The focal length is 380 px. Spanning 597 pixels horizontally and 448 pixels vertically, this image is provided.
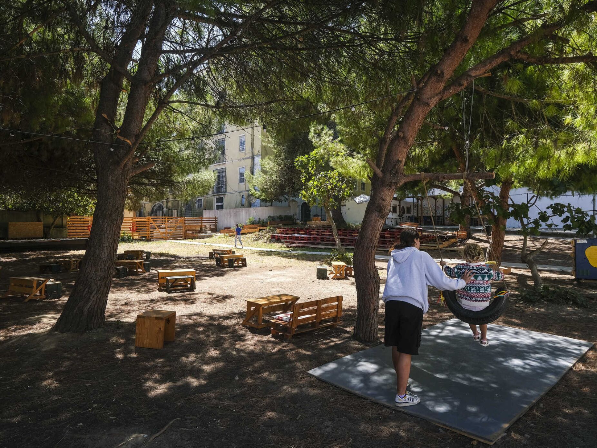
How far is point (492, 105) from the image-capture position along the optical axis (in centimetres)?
876

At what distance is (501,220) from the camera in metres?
10.4

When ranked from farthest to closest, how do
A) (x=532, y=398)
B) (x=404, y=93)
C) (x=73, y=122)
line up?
1. (x=73, y=122)
2. (x=404, y=93)
3. (x=532, y=398)

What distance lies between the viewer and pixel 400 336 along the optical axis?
351 cm

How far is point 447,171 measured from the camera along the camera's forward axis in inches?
481

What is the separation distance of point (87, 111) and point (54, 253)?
11.9 metres

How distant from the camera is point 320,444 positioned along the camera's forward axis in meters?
3.11

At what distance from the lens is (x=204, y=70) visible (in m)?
7.71

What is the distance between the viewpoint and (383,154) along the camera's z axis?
5.88m

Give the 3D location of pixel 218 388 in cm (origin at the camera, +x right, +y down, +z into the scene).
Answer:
(-87, 178, 416)

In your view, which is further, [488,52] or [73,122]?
[73,122]

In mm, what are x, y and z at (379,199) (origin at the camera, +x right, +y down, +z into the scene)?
(1156, -348, 5465)

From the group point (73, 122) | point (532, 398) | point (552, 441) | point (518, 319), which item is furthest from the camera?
point (73, 122)

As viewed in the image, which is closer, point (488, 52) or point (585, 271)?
point (488, 52)

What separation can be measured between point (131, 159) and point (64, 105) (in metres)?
4.91

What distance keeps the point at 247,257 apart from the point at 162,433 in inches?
580

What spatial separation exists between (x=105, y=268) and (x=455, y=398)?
5191 millimetres

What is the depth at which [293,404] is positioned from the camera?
3775 millimetres

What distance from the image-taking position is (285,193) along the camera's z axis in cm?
2783

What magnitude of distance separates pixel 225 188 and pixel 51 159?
81.8 ft

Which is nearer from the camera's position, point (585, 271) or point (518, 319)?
point (518, 319)

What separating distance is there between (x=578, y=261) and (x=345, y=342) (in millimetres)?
8359

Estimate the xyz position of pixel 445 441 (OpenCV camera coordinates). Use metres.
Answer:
(1.18, 1.75, 3.10)
